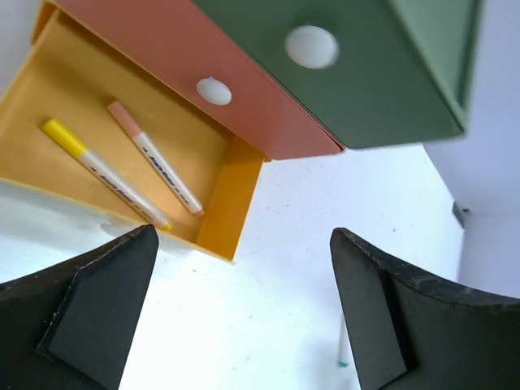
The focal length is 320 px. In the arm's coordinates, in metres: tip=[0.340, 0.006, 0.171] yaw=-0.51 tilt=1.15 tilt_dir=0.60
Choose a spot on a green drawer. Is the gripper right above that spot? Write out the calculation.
Green drawer: at (396, 87)
Going straight down, the gripper lands at: (115, 227)
Gap right in the image ≈ 0.045 m
Gap up in the image ≈ 0.067 m
Image right, in the arm's axes = (cos(yaw), sin(yaw)) = (cos(-0.51), sin(-0.51)) = (0.873, -0.488)
Image up, in the arm's axes = (-sin(yaw), cos(yaw)) = (0.488, 0.873)
Move = gap right × image right + gap up × image up = 0.045 × (0.873, -0.488) + 0.067 × (0.488, 0.873) = (0.072, 0.037) m
Target = tip + move = (0.340, 0.006) + (0.072, 0.037) = (0.412, 0.043) m
Distance to move = √(0.072² + 0.037²) = 0.081 m
Lined up (within 0.02 m)? 0.081 ≥ 0.02, so no
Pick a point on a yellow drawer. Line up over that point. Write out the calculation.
Yellow drawer: at (73, 73)
Going straight down, the gripper lands at: (115, 227)
Gap right in the image ≈ -0.039 m
Gap up in the image ≈ 0.117 m
Image right, in the arm's axes = (cos(yaw), sin(yaw)) = (cos(-0.51), sin(-0.51)) = (0.873, -0.488)
Image up, in the arm's axes = (-sin(yaw), cos(yaw)) = (0.488, 0.873)
Move = gap right × image right + gap up × image up = -0.039 × (0.873, -0.488) + 0.117 × (0.488, 0.873) = (0.023, 0.121) m
Target = tip + move = (0.340, 0.006) + (0.023, 0.121) = (0.363, 0.127) m
Distance to move = √(0.023² + 0.121²) = 0.123 m
Lined up to begin with (within 0.02 m)? 0.123 ≥ 0.02, so no
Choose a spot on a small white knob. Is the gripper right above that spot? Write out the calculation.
Small white knob: at (212, 89)
Going straight down, the gripper lands at: (115, 227)
Gap right in the image ≈ 0.007 m
Gap up in the image ≈ 0.083 m
Image right, in the arm's axes = (cos(yaw), sin(yaw)) = (cos(-0.51), sin(-0.51)) = (0.873, -0.488)
Image up, in the arm's axes = (-sin(yaw), cos(yaw)) = (0.488, 0.873)
Move = gap right × image right + gap up × image up = 0.007 × (0.873, -0.488) + 0.083 × (0.488, 0.873) = (0.047, 0.069) m
Target = tip + move = (0.340, 0.006) + (0.047, 0.069) = (0.387, 0.075) m
Distance to move = √(0.047² + 0.069²) = 0.083 m
Lined up (within 0.02 m)? 0.083 ≥ 0.02, so no
